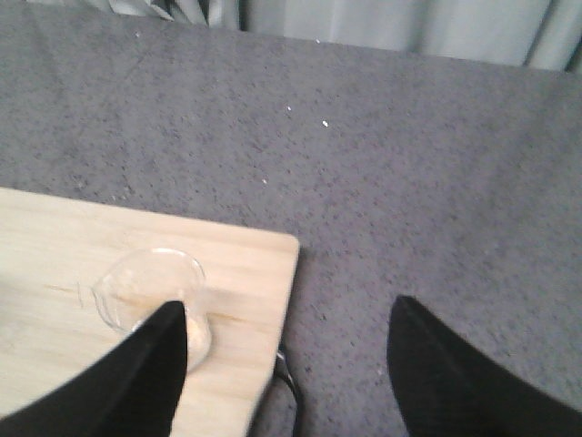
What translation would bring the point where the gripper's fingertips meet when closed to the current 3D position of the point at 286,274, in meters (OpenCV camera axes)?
(-0.006, 0.011, 0.172)

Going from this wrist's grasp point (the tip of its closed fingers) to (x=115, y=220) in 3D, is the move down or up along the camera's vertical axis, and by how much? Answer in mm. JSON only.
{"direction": "up", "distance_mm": 23}

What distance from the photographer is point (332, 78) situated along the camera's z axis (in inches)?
19.18

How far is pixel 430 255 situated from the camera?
13.00 inches

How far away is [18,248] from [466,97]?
429mm

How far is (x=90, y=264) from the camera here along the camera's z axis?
11.33 inches

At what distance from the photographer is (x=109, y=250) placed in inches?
11.63

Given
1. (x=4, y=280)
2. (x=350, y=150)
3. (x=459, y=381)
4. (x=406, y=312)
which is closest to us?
(x=459, y=381)

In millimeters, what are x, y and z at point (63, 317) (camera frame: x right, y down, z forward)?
(-135, 63, 262)

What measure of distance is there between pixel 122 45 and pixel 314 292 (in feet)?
1.240

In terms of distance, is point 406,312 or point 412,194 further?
point 412,194

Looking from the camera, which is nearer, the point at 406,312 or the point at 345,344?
the point at 406,312

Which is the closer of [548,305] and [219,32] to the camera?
[548,305]

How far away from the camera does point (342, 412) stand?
252 mm

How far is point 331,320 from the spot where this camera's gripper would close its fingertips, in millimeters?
179

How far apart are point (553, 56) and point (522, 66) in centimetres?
3.2

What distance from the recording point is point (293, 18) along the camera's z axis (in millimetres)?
552

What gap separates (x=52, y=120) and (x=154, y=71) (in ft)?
0.384

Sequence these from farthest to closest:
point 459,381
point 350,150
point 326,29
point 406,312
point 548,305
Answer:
point 326,29 > point 350,150 > point 548,305 > point 406,312 > point 459,381

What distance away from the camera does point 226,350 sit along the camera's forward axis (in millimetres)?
253

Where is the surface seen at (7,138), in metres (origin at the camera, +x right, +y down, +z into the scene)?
(-0.250, -0.061, 0.391)

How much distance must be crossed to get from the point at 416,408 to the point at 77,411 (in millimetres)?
67

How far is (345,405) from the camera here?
255 millimetres

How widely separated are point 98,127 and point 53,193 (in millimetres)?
85

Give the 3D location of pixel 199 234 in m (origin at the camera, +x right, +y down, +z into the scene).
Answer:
(-0.066, 0.018, 0.308)

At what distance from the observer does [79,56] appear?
48.7cm

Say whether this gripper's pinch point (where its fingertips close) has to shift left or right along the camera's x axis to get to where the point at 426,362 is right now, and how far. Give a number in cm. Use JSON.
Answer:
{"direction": "right", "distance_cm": 2.6}
